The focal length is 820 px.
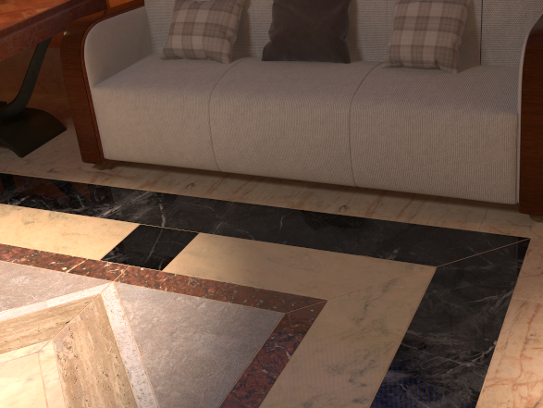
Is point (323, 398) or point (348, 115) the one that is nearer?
point (323, 398)

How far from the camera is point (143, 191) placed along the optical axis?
121 inches

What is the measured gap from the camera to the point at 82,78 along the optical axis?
10.0 feet

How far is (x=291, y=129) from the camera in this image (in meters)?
2.76

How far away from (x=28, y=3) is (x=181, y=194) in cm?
115

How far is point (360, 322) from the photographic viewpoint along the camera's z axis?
2.22 metres

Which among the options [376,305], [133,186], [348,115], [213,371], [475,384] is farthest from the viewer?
[133,186]

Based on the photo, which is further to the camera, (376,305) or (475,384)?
(376,305)

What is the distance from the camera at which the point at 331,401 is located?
1.96 metres

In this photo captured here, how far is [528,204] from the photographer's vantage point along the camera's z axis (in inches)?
99.6

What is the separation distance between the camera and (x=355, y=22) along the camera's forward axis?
9.63ft

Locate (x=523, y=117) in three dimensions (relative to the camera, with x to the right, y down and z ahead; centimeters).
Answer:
(74, -25, 241)

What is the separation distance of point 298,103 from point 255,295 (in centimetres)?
71

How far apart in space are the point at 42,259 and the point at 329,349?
1.09 metres

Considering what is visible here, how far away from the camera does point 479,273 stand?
2366 mm

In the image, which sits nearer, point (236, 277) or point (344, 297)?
point (344, 297)

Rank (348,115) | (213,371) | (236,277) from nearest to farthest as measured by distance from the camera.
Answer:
(213,371) < (236,277) < (348,115)

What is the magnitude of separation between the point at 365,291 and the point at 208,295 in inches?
18.0

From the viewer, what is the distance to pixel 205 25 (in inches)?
120

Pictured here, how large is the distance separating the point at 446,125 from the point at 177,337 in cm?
104

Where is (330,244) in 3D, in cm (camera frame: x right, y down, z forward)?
(19, 13, 259)

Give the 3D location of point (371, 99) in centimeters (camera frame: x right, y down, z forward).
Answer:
(32, -34, 264)

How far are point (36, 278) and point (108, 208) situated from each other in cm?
47
